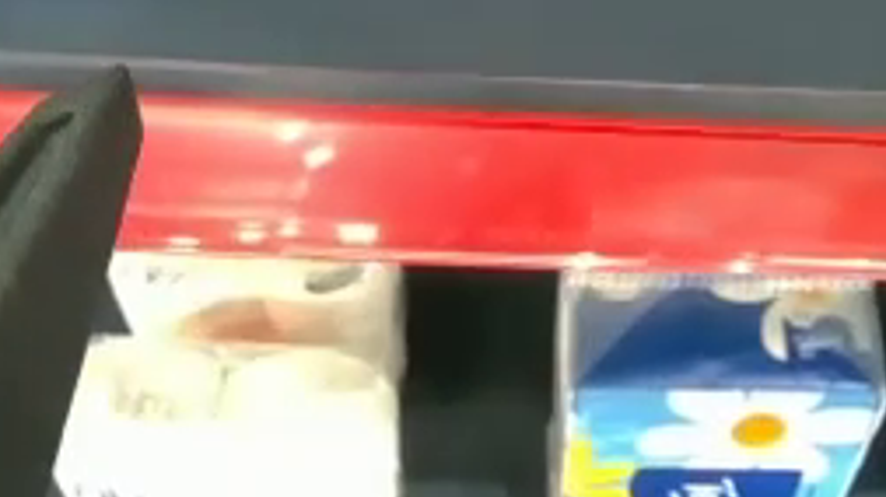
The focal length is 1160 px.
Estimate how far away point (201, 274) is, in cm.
60.2
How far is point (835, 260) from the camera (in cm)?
28.9
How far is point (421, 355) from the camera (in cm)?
72.2
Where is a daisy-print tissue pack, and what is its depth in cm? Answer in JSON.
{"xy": [716, 362], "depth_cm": 49.1}
